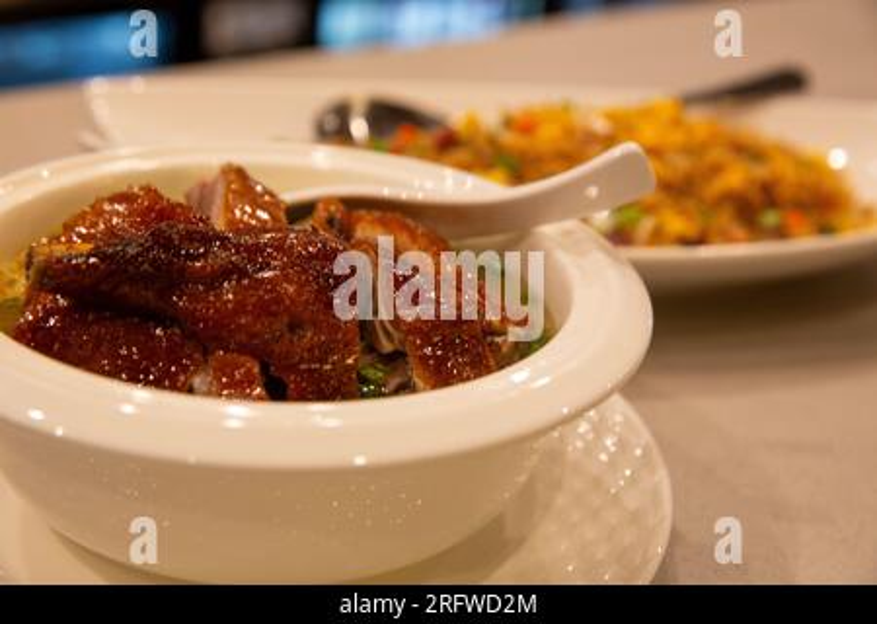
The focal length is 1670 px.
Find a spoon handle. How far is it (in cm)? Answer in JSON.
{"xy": [753, 86], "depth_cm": 71.0}
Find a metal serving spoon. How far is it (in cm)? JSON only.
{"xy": [398, 114], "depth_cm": 67.2}
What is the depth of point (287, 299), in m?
0.37
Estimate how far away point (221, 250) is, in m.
0.37
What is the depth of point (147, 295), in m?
0.37
